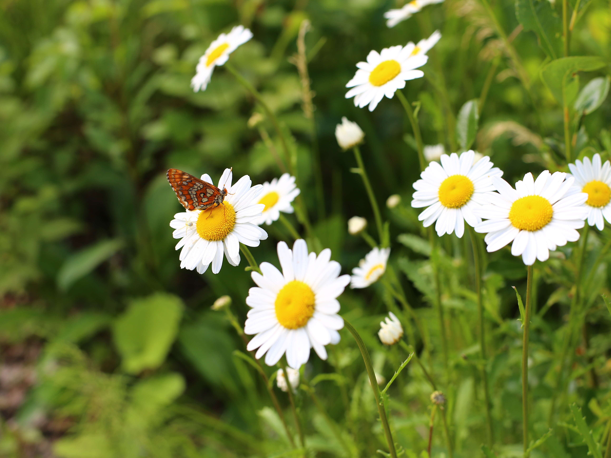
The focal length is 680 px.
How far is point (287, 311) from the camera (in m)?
0.272
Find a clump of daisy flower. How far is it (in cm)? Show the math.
Location: (295, 306)
Edges: (272, 365), (313, 253)
Apparent span = √((313 − 272)² + (365 − 253)²) = 119 px
True span ≈ 4.8 cm
Distance = focal length × true span / apparent span = 680 × 4.8 / 119 = 27.4 cm
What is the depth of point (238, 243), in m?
0.290
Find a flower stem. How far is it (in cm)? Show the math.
Location: (482, 324)
Edges: (469, 227), (491, 447)
Apparent span = √((491 − 469)² + (447 − 227)²) = 221 px
True span ≈ 10.4 cm
Distance = focal length × true span / apparent span = 680 × 10.4 / 221 = 32.0 cm
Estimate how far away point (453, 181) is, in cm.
30.7
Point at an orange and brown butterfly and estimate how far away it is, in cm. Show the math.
Location: (195, 191)
Edges: (167, 176), (220, 203)
Apparent span = √((220 − 167)² + (203 − 176)²) = 59 px
True span ≈ 2.7 cm
Distance = focal length × true span / apparent span = 680 × 2.7 / 59 = 31.1 cm
